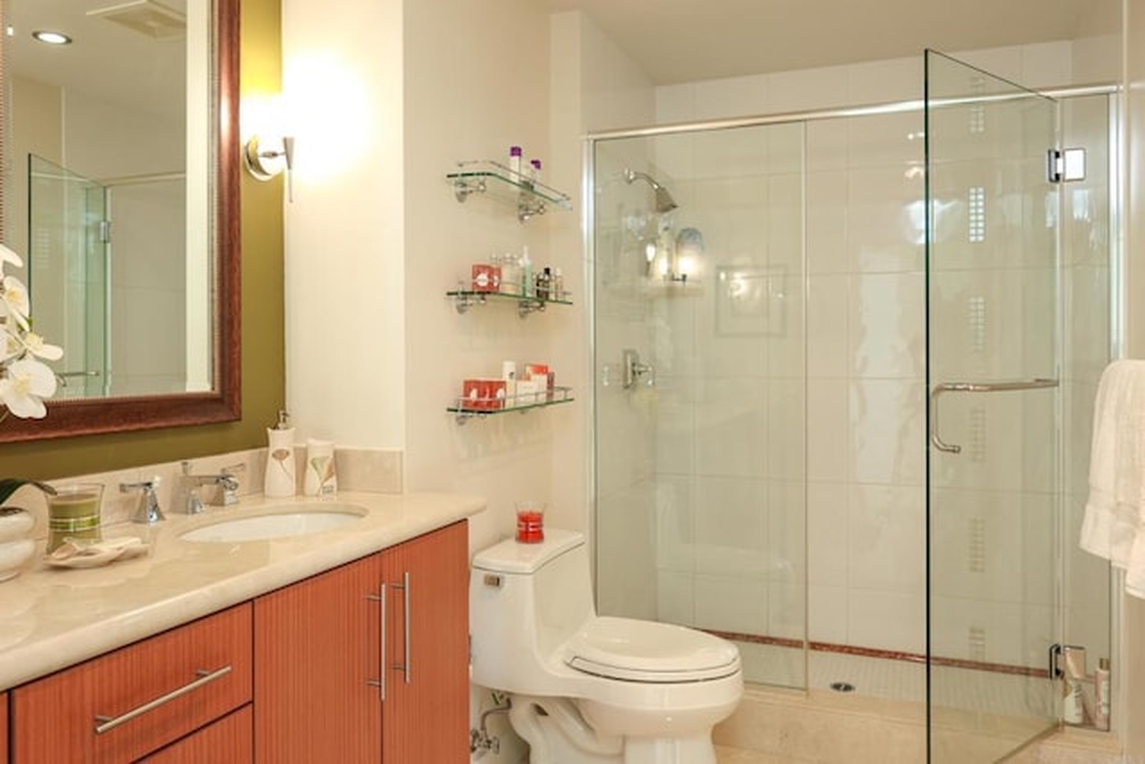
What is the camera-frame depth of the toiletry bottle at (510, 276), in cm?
249.4
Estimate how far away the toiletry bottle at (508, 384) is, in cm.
242.2
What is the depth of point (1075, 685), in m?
2.549
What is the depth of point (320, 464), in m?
2.018
